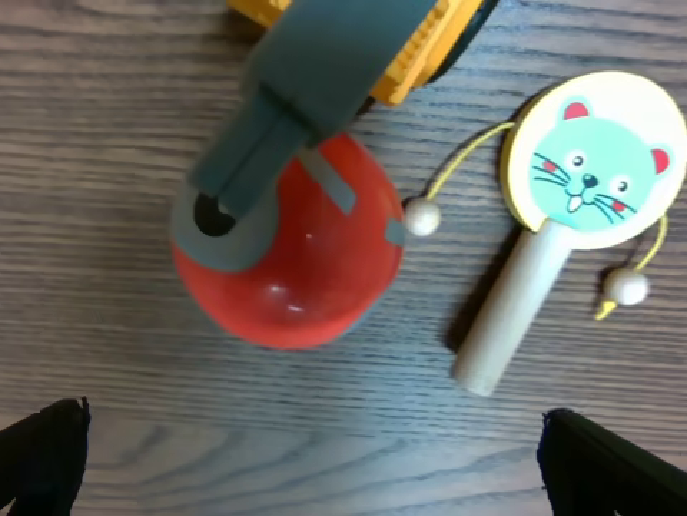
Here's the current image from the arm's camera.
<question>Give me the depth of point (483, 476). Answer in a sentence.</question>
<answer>The z-distance from the camera to point (483, 476) is 0.182 meters.</answer>
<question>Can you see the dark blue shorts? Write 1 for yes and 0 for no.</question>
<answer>0</answer>
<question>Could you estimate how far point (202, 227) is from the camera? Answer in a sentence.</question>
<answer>Point (202, 227) sits 0.098 meters from the camera.</answer>
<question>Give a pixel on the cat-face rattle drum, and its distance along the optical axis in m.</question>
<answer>(587, 171), 0.136 meters</answer>
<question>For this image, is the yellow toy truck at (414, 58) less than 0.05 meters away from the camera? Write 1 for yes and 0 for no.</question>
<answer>0</answer>
